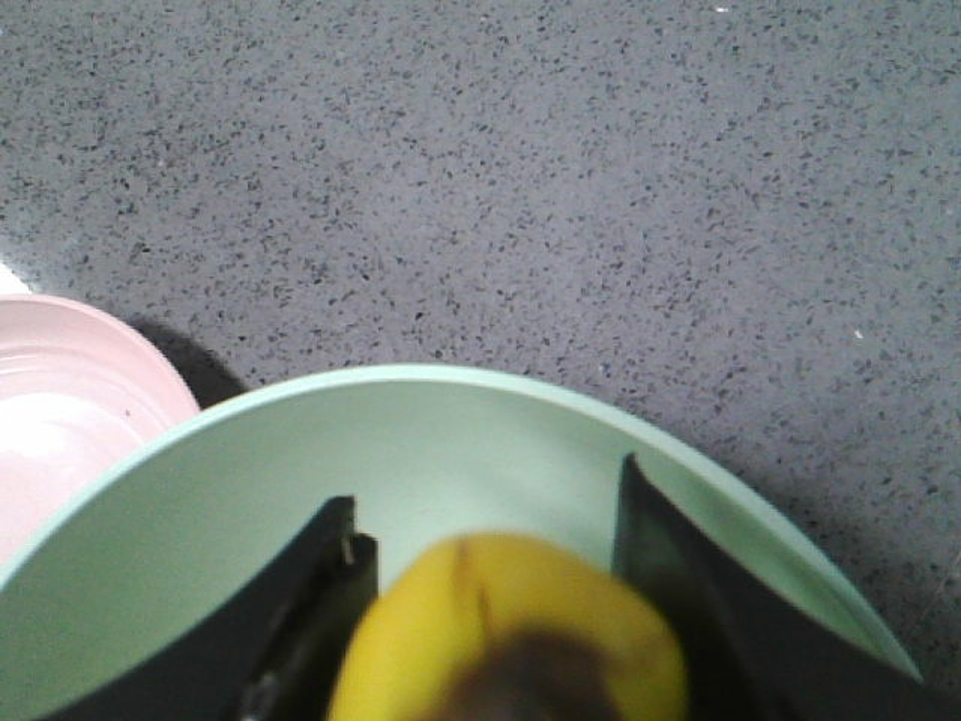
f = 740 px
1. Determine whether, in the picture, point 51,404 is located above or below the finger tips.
above
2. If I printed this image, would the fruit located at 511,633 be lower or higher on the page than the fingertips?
lower
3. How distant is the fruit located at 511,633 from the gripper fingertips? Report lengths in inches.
1.6in
